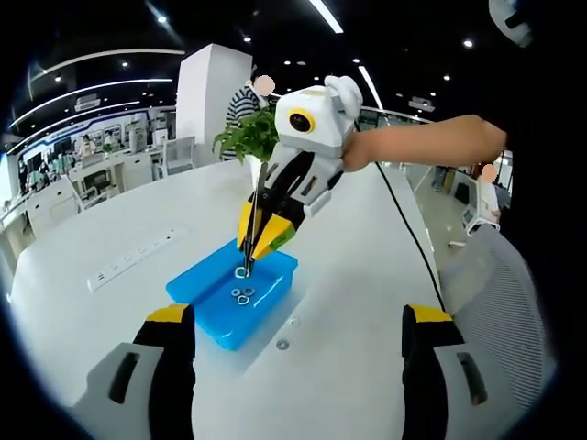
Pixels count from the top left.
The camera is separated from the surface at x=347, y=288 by 31 cm.
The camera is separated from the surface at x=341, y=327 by 24 cm.
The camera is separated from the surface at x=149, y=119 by 382 cm.
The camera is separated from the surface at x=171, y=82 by 333 cm.
